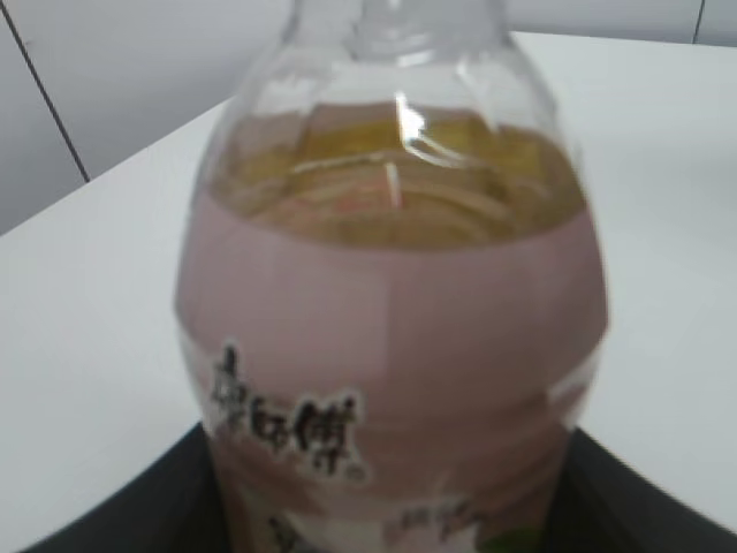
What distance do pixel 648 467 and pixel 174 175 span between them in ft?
1.17

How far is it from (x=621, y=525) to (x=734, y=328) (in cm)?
23.7

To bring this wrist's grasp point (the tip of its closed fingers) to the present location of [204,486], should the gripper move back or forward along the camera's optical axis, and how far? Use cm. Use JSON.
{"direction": "back", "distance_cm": 3.8}

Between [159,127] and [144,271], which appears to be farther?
[159,127]

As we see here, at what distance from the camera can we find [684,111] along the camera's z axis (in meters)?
0.42

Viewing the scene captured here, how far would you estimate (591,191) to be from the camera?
0.36m

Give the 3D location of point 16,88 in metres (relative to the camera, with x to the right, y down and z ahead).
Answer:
(-0.261, -0.126, 0.425)

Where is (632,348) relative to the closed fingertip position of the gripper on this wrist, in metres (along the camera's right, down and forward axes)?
(0.118, 0.006, 0.142)

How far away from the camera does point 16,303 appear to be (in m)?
0.33

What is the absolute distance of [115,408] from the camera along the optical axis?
26.7 cm

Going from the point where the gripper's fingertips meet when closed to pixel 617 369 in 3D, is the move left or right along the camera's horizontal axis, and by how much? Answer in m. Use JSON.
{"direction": "right", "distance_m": 0.108}

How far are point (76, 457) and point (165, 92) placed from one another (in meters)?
0.36

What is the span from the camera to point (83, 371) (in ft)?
0.94

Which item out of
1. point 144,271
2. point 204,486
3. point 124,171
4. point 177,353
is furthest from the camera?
point 124,171

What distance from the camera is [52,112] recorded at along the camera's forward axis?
45.4 cm

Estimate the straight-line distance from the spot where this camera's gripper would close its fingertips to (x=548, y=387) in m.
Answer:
0.17

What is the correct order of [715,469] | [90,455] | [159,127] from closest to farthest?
[715,469]
[90,455]
[159,127]

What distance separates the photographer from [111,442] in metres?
0.25

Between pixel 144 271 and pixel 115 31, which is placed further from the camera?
pixel 115 31

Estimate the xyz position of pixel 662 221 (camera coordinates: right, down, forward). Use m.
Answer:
(0.169, -0.021, 0.328)

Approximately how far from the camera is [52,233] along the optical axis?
15.24 inches

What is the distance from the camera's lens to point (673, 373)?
0.816 feet

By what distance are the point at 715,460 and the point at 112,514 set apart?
0.22 m

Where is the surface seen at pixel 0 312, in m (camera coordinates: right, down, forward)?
(-0.212, 0.032, 0.330)

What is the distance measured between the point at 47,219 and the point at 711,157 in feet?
1.48

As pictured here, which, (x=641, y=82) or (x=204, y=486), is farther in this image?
(x=641, y=82)

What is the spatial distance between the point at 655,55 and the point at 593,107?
0.377 ft
